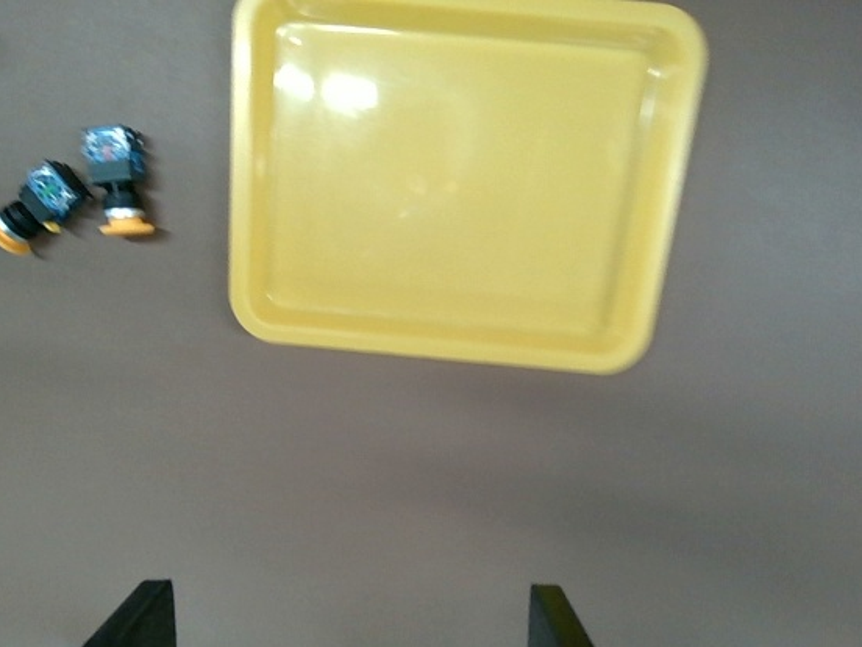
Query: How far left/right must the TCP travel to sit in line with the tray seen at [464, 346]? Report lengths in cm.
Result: right: 6.8
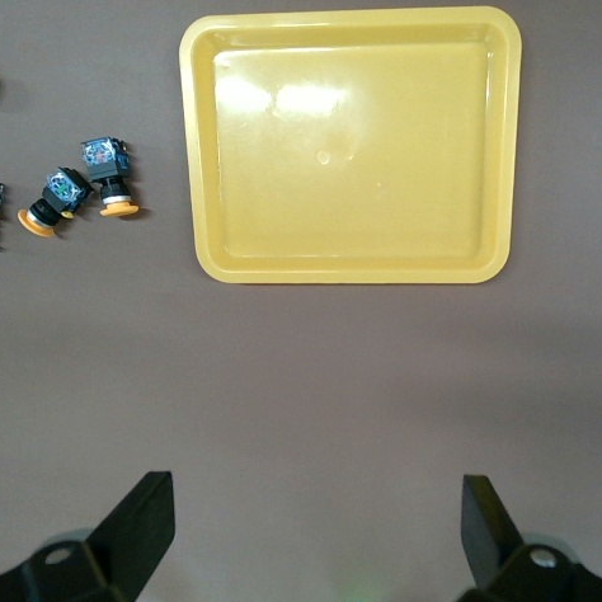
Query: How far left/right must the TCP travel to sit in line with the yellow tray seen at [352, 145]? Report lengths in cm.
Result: right: 1.2
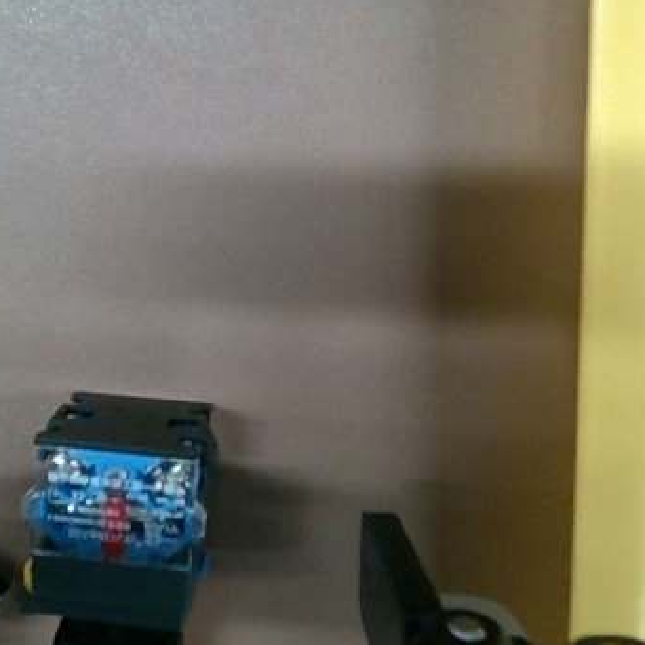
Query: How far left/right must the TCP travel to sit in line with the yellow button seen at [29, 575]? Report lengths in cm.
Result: left: 2.9
